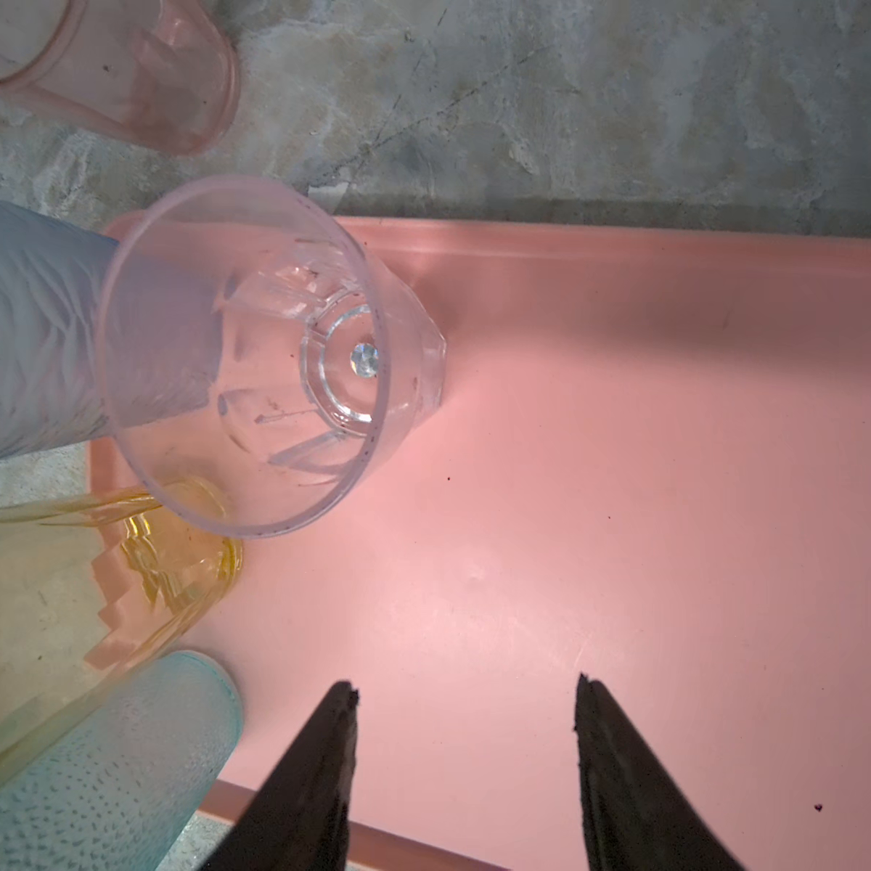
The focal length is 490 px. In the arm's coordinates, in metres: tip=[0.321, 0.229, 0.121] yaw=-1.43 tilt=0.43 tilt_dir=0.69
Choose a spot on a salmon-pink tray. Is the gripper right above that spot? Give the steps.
Salmon-pink tray: pixel (732, 494)
Where the gripper would land: (519, 530)
Error right in the picture ~ 0.079 m
Error up in the picture ~ 0.018 m
Picture right, in the arm's axes = (cos(yaw), sin(yaw)) = (cos(-1.43), sin(-1.43)) = (0.140, -0.990)
Picture up, in the arm's axes = (-sin(yaw), cos(yaw)) = (0.990, 0.140)
Move = error right * picture right + error up * picture up = 0.079 * (0.140, -0.990) + 0.018 * (0.990, 0.140) = (0.029, -0.076) m
Goal = tip + move = (0.321, 0.229) + (0.029, -0.076) = (0.350, 0.153) m
Distance to move = sqrt(0.029**2 + (-0.076)**2) = 0.081 m
Lined up (within 0.02 m)? 0.081 >= 0.02, so no
